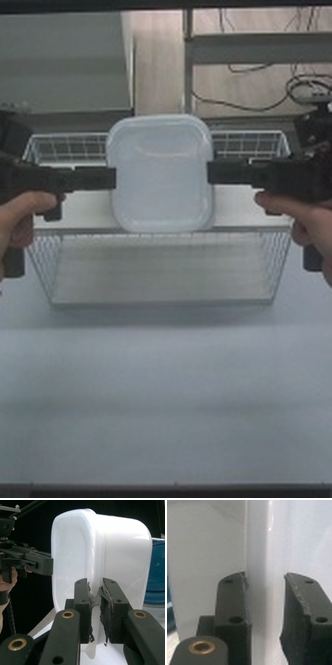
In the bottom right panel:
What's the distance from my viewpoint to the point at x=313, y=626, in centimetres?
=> 7.9
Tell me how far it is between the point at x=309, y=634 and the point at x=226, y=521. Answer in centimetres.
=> 5.7
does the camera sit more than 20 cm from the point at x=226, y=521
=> No.
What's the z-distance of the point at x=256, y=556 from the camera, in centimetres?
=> 11.1
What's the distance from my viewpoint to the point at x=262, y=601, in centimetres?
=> 11.6
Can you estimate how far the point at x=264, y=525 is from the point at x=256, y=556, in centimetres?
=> 1.1
